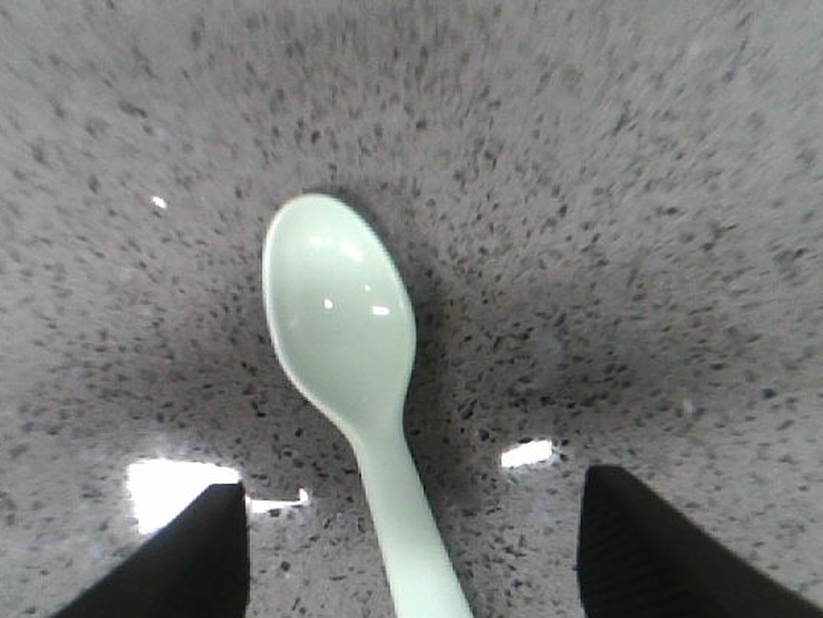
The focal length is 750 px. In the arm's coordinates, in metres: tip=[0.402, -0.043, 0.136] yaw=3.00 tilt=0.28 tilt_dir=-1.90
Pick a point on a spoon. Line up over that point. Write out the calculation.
Spoon: pixel (345, 327)
Spot straight below the gripper: (393, 436)
Offset right in the image ≈ -0.011 m
Offset up in the image ≈ 0.027 m
Image right, in the arm's axes = (cos(yaw), sin(yaw)) = (cos(3.00), sin(3.00)) = (-0.990, 0.141)
Image up, in the arm's axes = (-sin(yaw), cos(yaw)) = (-0.141, -0.990)
Move = offset right · image right + offset up · image up = -0.011 · (-0.990, 0.141) + 0.027 · (-0.141, -0.990) = (0.007, -0.028) m
New position = tip + move = (0.402, -0.043) + (0.007, -0.028) = (0.409, -0.071) m
Distance to move = √(0.007² + (-0.028)²) = 0.029 m
Lined up before moving (within 0.02 m)? 0.029 ≥ 0.02, so no
